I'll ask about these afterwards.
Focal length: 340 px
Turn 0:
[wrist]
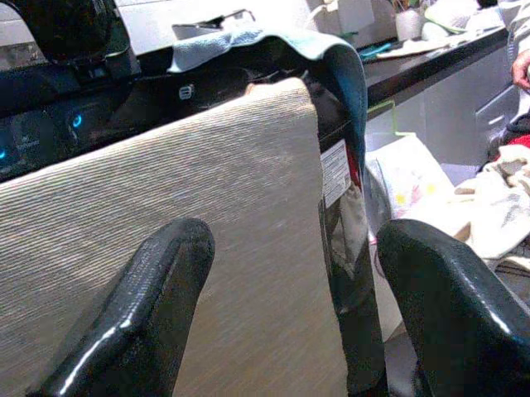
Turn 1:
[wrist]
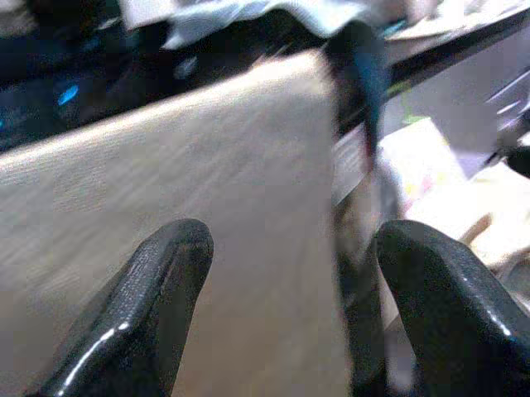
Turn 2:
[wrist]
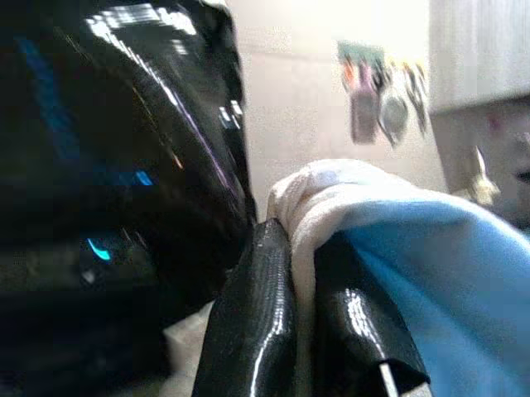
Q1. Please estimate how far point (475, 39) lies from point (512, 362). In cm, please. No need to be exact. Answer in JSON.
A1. {"value_cm": 121}

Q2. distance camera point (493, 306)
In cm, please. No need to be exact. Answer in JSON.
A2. {"value_cm": 7}

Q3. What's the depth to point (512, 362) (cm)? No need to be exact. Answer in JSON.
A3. {"value_cm": 7}

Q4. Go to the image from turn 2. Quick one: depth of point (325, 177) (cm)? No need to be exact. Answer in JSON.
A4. {"value_cm": 8}

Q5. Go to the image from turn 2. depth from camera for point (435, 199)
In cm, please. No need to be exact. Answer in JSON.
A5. {"value_cm": 7}

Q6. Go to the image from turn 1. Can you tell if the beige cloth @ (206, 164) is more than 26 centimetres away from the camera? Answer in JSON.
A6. {"value": false}

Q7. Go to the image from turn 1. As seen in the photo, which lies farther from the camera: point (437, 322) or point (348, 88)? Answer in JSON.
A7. {"value": "point (348, 88)"}

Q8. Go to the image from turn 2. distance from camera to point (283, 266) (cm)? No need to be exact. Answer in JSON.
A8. {"value_cm": 7}

